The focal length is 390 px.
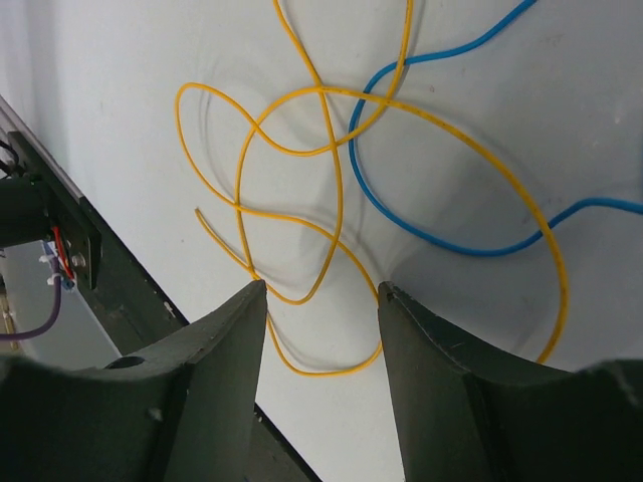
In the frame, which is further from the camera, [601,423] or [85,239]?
[85,239]

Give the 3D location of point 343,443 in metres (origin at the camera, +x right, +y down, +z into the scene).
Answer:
(0.008, 0.099, 0.194)

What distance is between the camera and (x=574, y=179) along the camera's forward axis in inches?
4.02

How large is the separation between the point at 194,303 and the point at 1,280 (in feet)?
2.222

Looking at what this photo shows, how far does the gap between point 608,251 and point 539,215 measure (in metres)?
0.019

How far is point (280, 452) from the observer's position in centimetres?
23.0

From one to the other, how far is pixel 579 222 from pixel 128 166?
0.884ft

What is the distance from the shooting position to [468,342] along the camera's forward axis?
3.41 inches

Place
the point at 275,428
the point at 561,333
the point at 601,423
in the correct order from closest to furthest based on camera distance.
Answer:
the point at 601,423 < the point at 561,333 < the point at 275,428

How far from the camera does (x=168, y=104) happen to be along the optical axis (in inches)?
8.64

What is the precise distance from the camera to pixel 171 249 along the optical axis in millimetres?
260

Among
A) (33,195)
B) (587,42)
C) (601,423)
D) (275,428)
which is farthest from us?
(33,195)

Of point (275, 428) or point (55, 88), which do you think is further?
point (55, 88)

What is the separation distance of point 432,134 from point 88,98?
273 mm

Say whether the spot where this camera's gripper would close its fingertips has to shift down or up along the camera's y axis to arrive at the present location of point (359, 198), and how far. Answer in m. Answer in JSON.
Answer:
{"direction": "up", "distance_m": 0.034}

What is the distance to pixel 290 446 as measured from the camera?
0.743 feet

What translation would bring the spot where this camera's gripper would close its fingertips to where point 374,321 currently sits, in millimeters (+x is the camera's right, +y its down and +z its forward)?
(21, 15, 11)

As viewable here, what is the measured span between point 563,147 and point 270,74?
114 millimetres

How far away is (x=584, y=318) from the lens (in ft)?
0.357

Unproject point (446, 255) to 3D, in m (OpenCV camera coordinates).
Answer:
(0.040, 0.004, 0.132)

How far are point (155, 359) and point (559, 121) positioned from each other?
111mm

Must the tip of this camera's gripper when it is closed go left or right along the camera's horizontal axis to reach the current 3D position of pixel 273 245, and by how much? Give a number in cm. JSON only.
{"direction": "left", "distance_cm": 2.4}

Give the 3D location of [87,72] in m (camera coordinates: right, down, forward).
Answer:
(-0.170, -0.122, 0.276)

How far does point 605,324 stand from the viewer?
0.347 ft

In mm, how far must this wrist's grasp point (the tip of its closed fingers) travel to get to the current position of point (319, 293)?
28

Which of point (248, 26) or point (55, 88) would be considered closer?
point (248, 26)

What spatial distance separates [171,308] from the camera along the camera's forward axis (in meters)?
0.281
